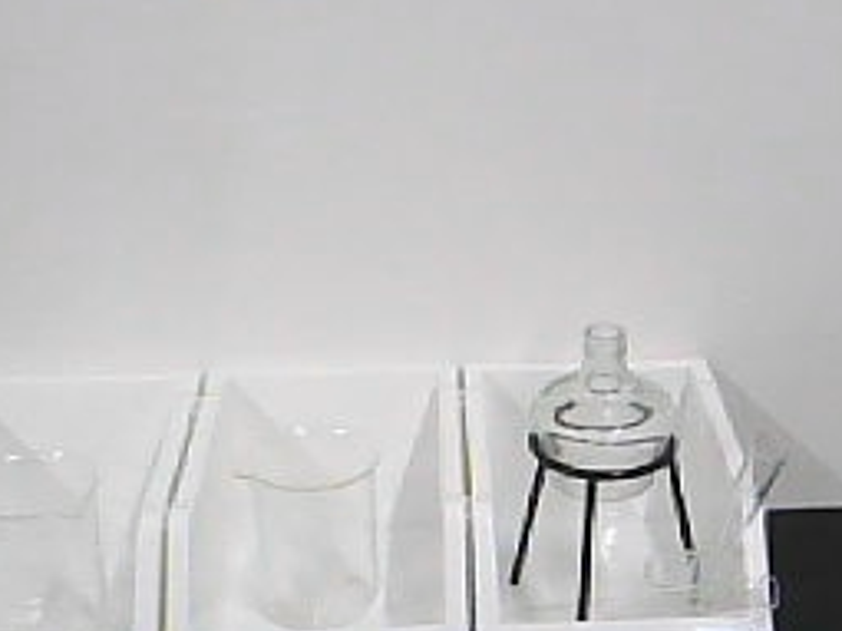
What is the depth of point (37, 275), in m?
0.97
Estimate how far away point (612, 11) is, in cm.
93.8
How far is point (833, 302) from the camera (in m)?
1.01
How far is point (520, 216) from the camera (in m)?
0.99
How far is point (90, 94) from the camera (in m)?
0.93
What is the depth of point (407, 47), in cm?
93.6
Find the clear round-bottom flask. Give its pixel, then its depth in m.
(599, 434), 0.898 m
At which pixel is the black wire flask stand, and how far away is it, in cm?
(586, 520), 103.8 cm
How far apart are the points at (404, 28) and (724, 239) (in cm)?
23.1
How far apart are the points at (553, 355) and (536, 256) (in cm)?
6.7
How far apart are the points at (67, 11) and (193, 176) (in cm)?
11.4
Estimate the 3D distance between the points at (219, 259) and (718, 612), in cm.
37.3
